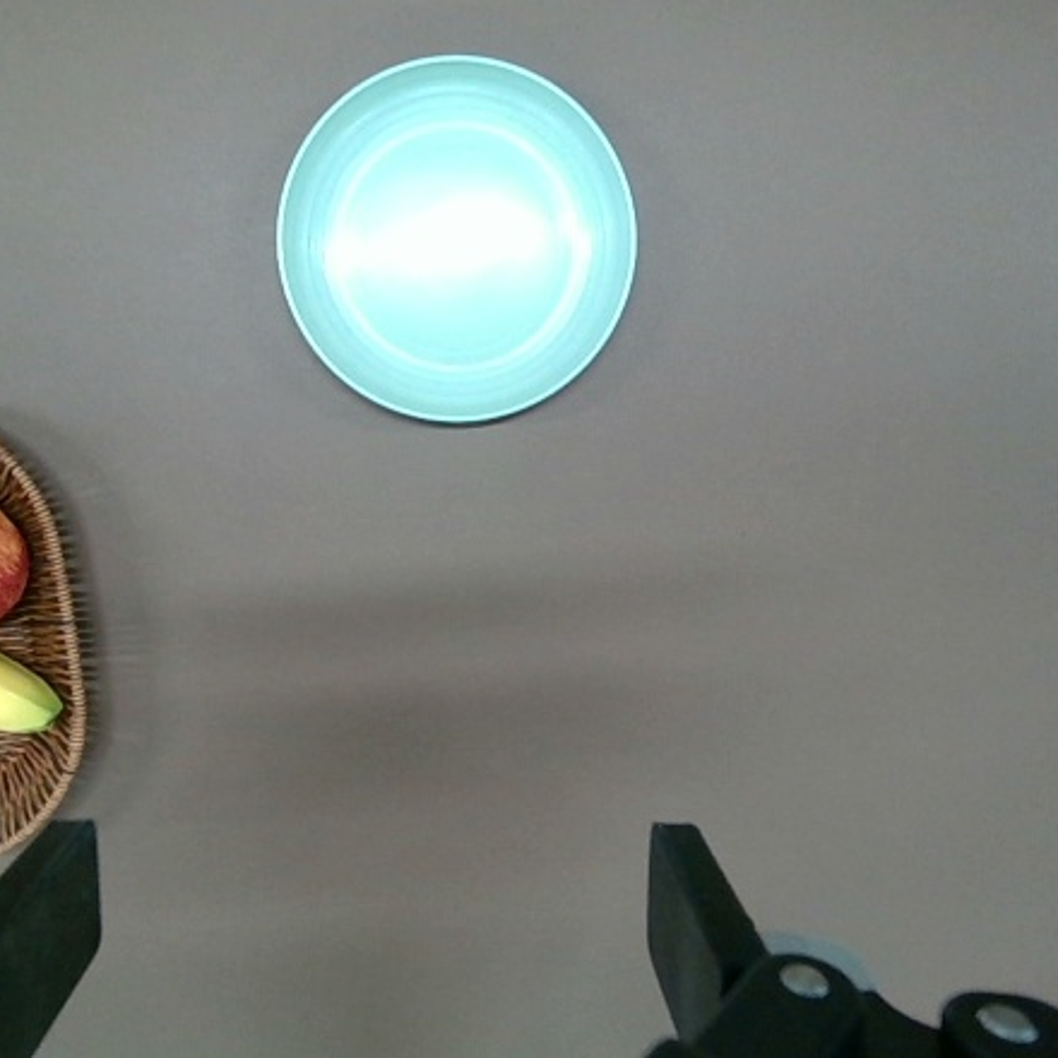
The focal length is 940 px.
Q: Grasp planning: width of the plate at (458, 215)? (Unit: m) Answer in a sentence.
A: The real width of the plate at (458, 215) is roughly 0.197m.
